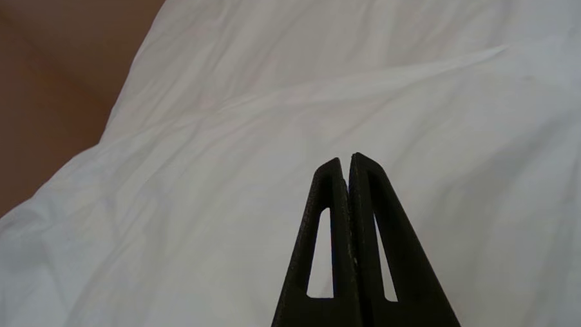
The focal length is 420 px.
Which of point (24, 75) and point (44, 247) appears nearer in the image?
point (44, 247)

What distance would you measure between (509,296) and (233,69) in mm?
489

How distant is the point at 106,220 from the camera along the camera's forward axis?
13.12 inches

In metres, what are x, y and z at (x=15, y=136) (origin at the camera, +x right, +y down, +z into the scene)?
(-1.157, -0.112, 1.826)

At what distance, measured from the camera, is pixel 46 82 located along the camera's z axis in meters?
2.228

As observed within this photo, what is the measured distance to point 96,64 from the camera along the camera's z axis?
2.387m

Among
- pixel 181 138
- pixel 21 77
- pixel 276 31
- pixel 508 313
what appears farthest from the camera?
pixel 21 77

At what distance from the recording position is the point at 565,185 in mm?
210

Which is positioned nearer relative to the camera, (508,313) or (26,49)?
(508,313)

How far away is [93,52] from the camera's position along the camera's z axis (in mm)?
2347

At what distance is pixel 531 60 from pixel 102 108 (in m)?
2.583

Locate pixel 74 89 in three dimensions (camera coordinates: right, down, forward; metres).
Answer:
(-1.192, -0.407, 2.404)

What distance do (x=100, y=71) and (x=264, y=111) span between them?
239.7 centimetres

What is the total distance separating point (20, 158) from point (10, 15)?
845 millimetres

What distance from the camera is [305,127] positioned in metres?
0.267

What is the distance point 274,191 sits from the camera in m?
0.252

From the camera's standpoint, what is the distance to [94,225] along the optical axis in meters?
0.340
